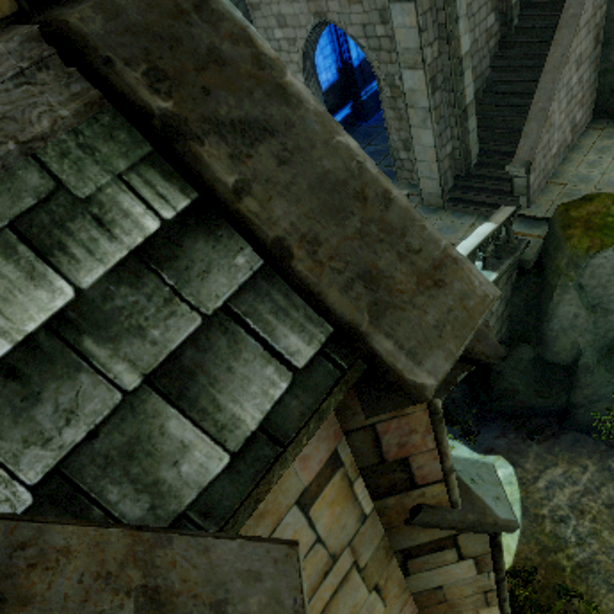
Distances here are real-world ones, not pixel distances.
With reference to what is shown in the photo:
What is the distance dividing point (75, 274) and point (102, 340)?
1.01 ft

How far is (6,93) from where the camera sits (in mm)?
2683

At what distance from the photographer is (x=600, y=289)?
13.7m

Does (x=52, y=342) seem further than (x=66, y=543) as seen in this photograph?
Yes

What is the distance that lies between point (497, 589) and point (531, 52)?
15.5m

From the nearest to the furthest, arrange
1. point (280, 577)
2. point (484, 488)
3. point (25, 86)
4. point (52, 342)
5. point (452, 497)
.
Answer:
point (280, 577), point (52, 342), point (25, 86), point (452, 497), point (484, 488)

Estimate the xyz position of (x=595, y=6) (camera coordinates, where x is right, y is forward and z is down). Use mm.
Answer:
(8063, 15915, -8281)

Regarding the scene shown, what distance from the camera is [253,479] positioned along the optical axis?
2544mm

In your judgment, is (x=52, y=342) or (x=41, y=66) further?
(x=41, y=66)

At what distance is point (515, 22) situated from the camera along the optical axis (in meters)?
16.8

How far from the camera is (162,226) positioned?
9.20 ft

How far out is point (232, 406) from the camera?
2.64 metres

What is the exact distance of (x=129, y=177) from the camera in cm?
280

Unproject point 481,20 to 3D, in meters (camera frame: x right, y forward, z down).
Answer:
(4.88, 16.02, -7.83)

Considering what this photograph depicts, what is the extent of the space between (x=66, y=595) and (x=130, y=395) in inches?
34.9

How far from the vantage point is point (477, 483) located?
186 inches

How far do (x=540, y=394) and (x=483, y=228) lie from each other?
6.02 metres

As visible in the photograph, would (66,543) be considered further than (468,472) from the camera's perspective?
No

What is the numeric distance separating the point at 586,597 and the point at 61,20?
15.7 meters

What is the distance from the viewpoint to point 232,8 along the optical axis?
120 inches

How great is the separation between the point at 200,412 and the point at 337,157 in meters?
1.49

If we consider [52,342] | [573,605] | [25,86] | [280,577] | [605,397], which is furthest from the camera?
[605,397]

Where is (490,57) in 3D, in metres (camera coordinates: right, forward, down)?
(5.45, 16.93, -7.24)
